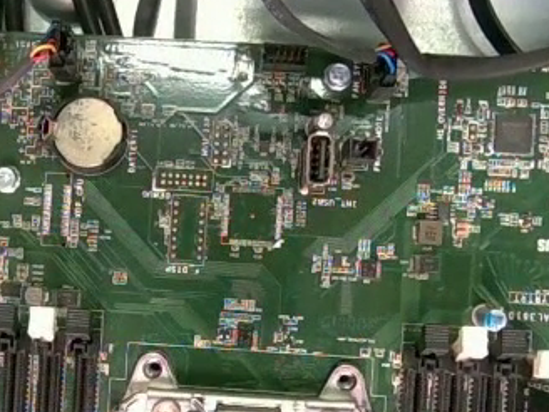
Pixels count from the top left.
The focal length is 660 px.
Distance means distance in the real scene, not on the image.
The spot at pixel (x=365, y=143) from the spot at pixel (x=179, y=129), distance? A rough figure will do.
~5 centimeters.
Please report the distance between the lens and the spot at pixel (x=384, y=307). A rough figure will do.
~19 centimeters.
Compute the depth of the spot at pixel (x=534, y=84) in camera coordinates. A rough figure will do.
~21 centimeters.
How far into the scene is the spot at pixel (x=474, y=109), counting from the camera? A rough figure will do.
~20 centimeters.
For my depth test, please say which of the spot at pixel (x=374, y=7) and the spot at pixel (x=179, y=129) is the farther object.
The spot at pixel (x=179, y=129).
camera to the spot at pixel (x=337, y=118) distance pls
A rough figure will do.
~20 centimeters.
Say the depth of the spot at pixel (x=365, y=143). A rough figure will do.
~19 centimeters.
